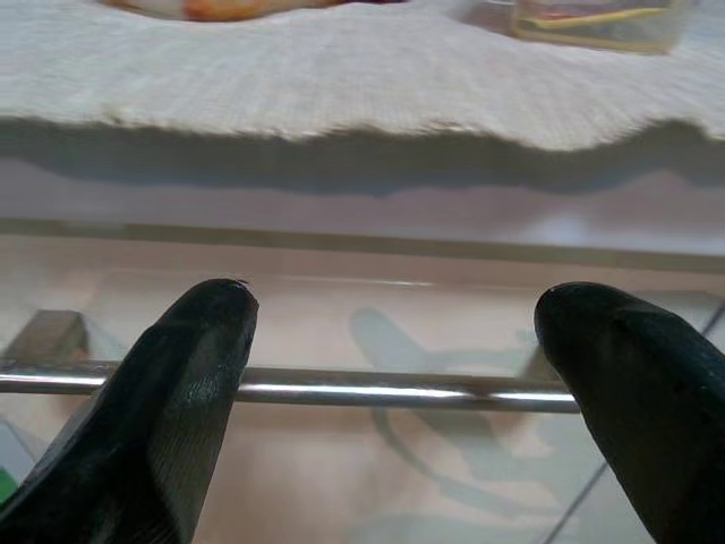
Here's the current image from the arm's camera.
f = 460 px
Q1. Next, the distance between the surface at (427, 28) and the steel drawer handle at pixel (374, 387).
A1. Approx. 0.118 m.

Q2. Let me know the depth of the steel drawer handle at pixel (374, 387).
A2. Approx. 0.149 m.

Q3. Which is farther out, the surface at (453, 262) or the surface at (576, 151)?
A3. The surface at (453, 262).

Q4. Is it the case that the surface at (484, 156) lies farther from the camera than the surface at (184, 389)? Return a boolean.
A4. True

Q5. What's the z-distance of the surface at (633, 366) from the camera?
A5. Approx. 0.072 m.

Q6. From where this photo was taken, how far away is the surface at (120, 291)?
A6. Approx. 0.147 m.

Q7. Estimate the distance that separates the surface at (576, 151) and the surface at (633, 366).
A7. Approx. 0.046 m.

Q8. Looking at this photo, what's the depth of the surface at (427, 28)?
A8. Approx. 0.146 m.

